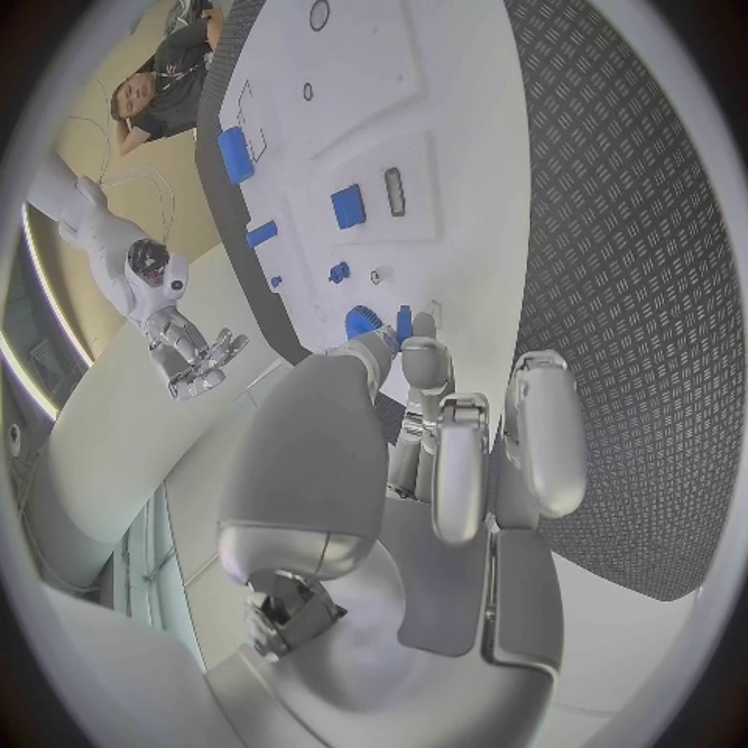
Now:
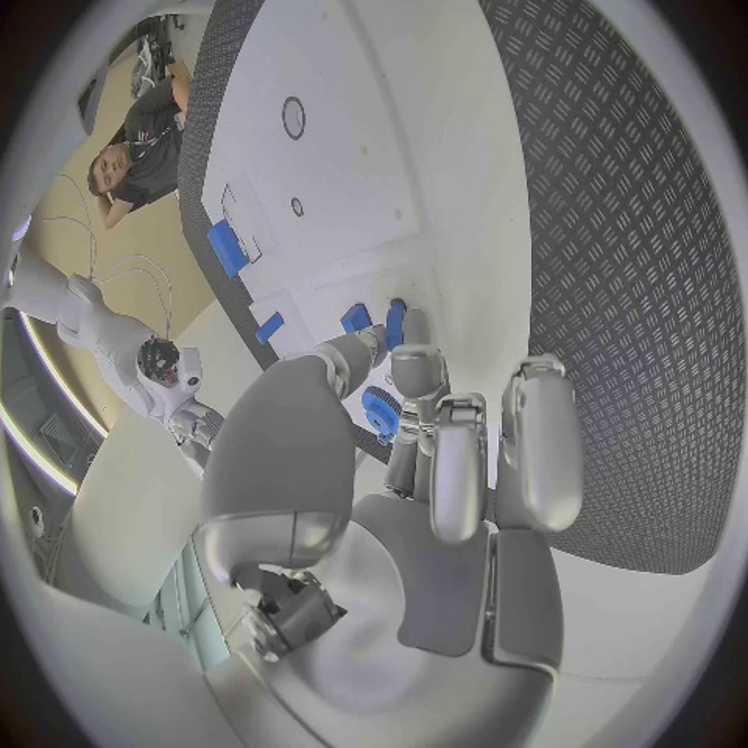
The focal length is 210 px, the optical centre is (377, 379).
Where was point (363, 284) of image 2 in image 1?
[359, 162]
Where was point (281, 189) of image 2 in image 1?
[295, 78]
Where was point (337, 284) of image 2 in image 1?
[334, 171]
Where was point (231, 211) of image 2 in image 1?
[245, 109]
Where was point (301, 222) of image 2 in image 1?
[309, 105]
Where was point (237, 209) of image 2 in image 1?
[251, 104]
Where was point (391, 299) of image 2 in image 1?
[386, 172]
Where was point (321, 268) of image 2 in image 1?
[321, 157]
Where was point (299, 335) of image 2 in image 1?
[290, 245]
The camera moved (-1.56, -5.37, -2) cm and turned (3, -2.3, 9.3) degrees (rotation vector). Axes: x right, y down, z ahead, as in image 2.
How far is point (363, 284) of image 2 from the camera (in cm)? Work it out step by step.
Match in image 1: (359, 162)
Lens distortion: too large to triangulate
Depth by eye ~ 13.8 cm
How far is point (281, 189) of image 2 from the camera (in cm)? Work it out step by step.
Match in image 1: (295, 78)
Lens distortion: too large to triangulate
Depth by eye ~ 12.3 cm
